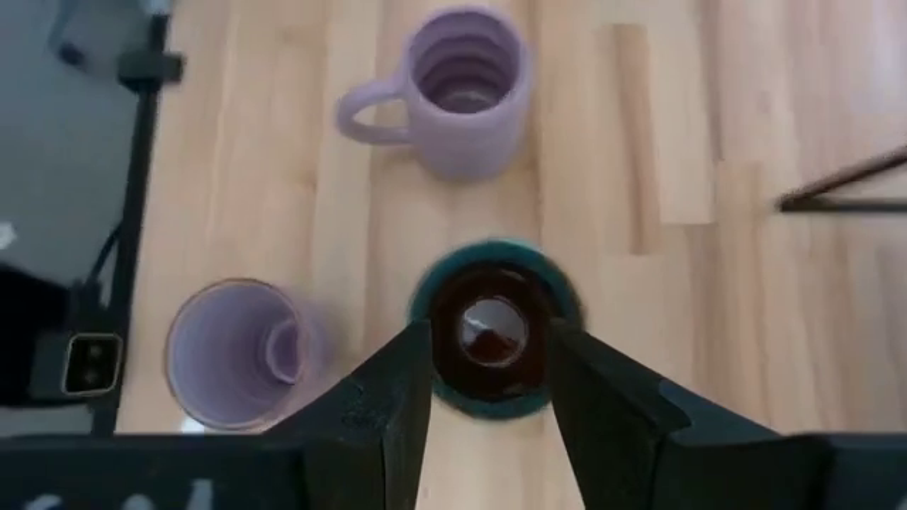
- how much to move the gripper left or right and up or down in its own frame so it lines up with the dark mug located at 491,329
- You'd move 18mm right and 104mm down.
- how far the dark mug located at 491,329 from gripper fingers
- 215mm in a straight line.
